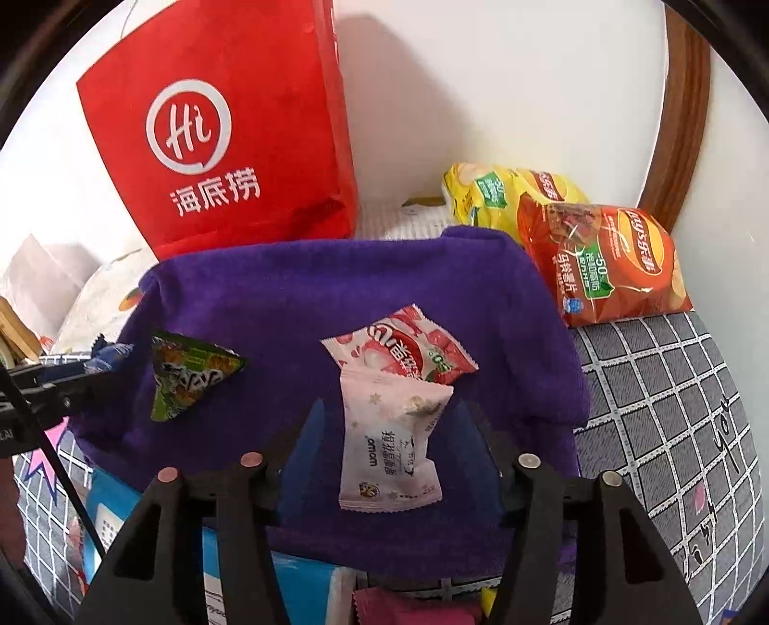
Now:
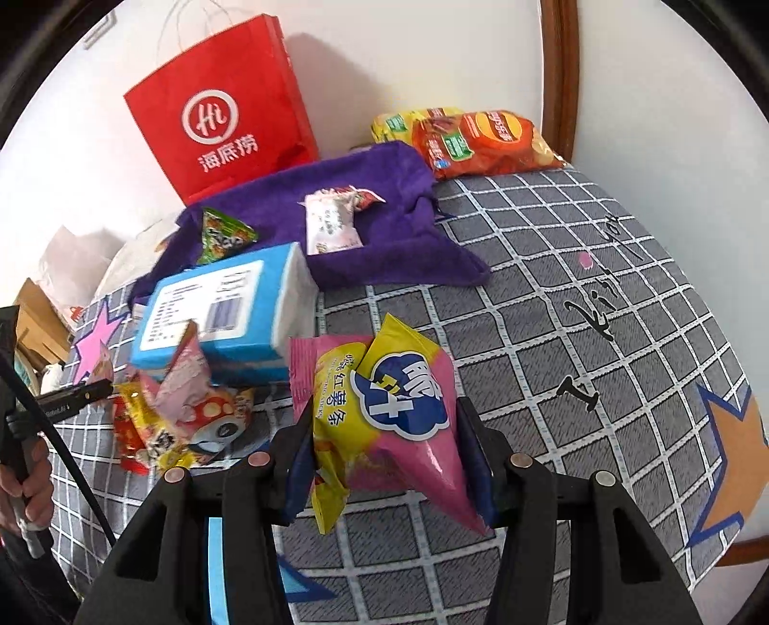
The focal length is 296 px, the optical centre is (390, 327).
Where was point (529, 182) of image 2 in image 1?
[658, 339]
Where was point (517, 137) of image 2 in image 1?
[659, 265]
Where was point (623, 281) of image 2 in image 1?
[719, 517]
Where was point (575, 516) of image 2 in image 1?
on the gripper
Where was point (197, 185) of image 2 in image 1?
[169, 233]
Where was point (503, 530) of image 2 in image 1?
out of view
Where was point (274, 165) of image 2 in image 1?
[286, 226]
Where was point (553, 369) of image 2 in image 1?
out of view
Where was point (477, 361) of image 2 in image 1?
out of view
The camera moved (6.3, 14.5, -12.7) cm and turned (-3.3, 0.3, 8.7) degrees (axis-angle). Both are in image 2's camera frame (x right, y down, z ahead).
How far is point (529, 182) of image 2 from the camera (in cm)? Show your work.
Match in image 1: (658, 339)
Lens distortion: too large to triangulate
Depth: about 31.0 cm
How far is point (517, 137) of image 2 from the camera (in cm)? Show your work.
Match in image 1: (659, 265)
Lens distortion: too large to triangulate
Depth: about 29.9 cm
